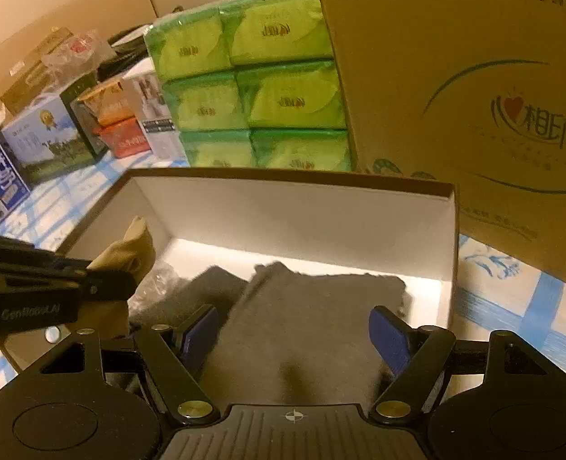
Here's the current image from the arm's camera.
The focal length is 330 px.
### distance from camera to point (302,318)? No need to be exact. Don't use digits.
Eleven inches.

### distance from camera to the gray towel at (317,307)? No need to be exact. Don't use digits.
Eleven inches.

### distance from camera to point (309,360)? No need to be exact. Don't use digits.
Ten inches.

### distance from camera to point (294,278)? No need to be exact. Don't use digits.
Twelve inches.

### distance from camera to point (87,126)? No need to be exact. Don't use digits.
Twenty-seven inches.

### distance from camera to point (214,92)? No need to be exact. Don't use digits.
Sixteen inches.

